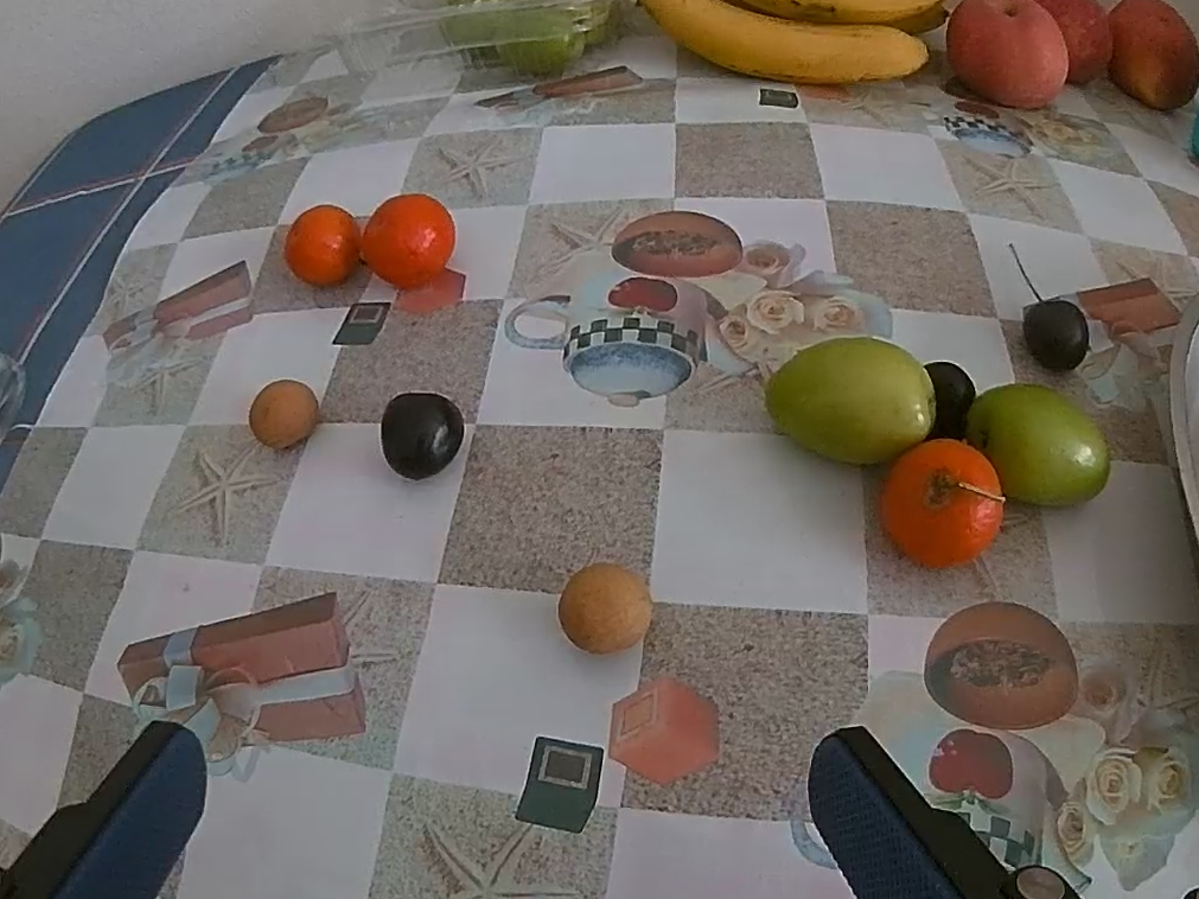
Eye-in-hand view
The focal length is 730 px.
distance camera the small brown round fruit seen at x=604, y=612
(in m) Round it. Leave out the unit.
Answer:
0.19
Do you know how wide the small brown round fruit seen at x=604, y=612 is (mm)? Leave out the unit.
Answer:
25
